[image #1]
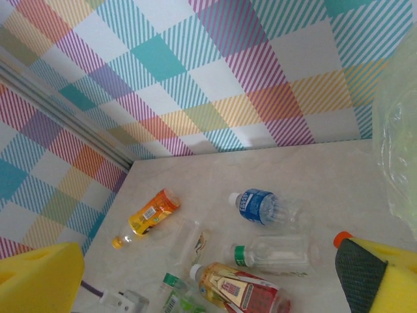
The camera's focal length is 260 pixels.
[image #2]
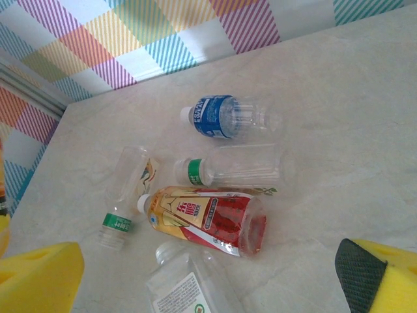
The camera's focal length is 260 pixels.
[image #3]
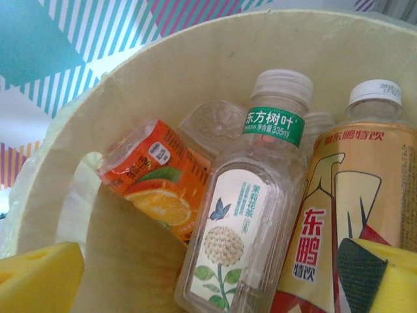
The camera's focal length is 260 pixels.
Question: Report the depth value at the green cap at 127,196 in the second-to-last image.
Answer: 39.1 cm

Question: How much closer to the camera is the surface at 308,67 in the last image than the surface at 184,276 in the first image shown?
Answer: 30.3 cm

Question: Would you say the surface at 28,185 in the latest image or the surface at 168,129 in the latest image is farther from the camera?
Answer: the surface at 168,129 in the latest image

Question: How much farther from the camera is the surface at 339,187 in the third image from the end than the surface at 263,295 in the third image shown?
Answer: 32.3 cm

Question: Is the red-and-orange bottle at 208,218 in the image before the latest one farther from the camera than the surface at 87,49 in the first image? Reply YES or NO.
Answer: NO

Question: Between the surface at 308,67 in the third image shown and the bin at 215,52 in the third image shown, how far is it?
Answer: 7.4 cm

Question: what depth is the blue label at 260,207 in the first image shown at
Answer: 46.0 cm

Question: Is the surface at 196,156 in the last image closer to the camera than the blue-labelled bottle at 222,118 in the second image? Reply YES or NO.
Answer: YES

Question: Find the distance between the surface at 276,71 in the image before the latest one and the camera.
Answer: 41.8 cm

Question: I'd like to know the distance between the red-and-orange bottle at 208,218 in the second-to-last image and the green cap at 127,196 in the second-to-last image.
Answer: 16.7 cm

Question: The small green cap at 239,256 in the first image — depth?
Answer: 44.4 cm

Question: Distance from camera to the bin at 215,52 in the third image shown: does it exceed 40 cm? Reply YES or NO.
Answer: NO

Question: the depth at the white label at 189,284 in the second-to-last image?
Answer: 27.3 cm

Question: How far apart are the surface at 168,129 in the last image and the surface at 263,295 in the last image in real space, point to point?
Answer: 12.1 cm

